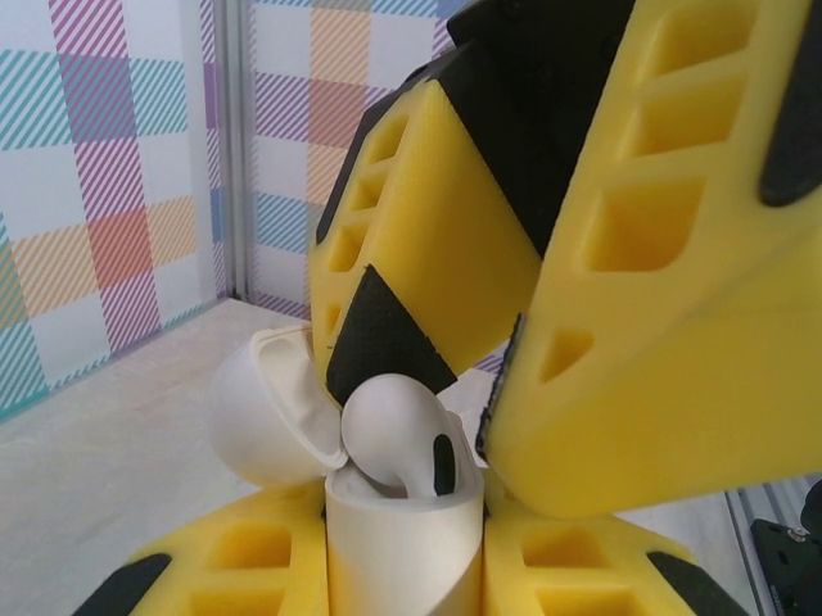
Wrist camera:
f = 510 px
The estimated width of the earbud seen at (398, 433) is 0.015 m.
